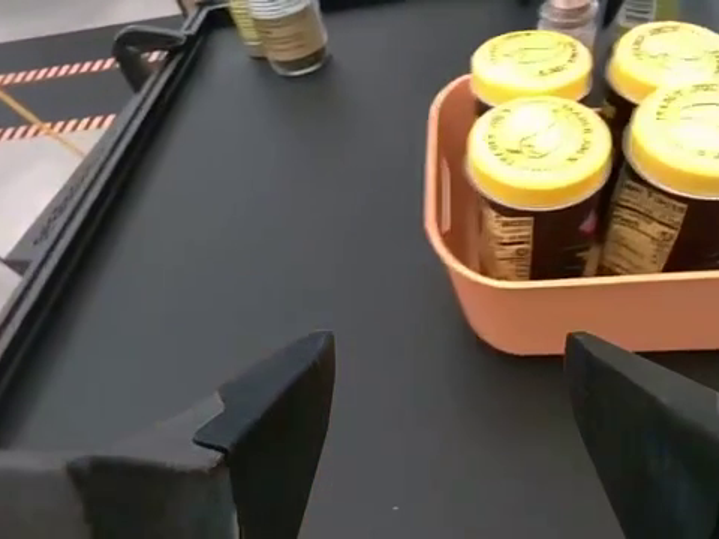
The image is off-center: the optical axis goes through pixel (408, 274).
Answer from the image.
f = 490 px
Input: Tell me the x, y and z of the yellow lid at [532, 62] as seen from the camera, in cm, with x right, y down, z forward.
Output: (5.1, -8.8, 20.0)
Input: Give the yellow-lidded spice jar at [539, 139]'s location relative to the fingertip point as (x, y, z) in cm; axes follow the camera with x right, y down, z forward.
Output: (3.6, -6.6, 6.1)
